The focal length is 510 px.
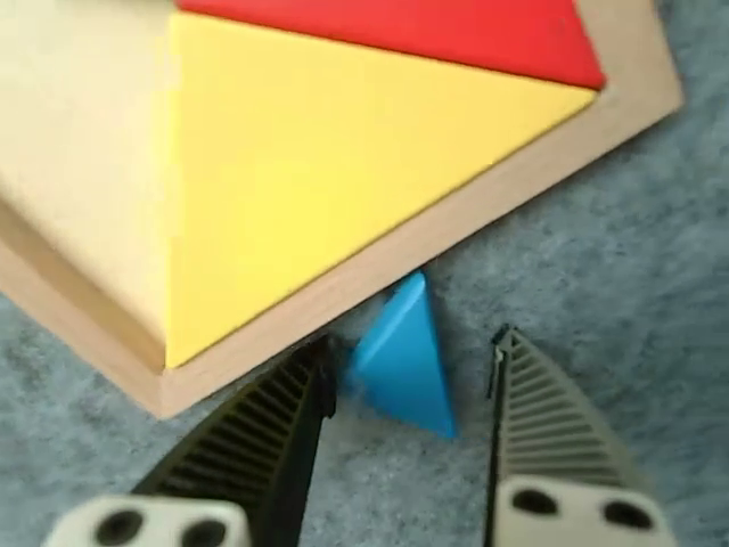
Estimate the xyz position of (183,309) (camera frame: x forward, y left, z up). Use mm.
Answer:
(104, 36, -7)

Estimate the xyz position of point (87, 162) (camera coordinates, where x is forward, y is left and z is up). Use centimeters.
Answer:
(9.4, 5.0, 2.0)

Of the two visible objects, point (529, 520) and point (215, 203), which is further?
point (215, 203)

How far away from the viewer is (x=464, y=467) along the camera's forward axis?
0.14m

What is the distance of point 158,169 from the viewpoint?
0.10m

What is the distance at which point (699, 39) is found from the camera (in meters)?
0.09

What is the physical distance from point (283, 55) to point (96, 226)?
50mm

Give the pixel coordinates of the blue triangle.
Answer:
(401,368)

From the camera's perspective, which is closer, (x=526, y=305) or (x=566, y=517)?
(x=566, y=517)

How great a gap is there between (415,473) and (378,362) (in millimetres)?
44

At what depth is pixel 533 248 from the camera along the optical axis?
0.11 m

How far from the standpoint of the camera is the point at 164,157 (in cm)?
9.4

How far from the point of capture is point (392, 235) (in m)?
0.10

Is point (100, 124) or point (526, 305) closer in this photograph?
point (100, 124)

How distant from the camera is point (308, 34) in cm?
7.9

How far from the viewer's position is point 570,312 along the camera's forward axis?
11.4cm

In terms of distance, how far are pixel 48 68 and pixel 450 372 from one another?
10.0 cm

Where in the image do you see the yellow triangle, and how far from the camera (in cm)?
(318, 147), 8.7 cm

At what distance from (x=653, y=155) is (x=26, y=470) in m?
0.17
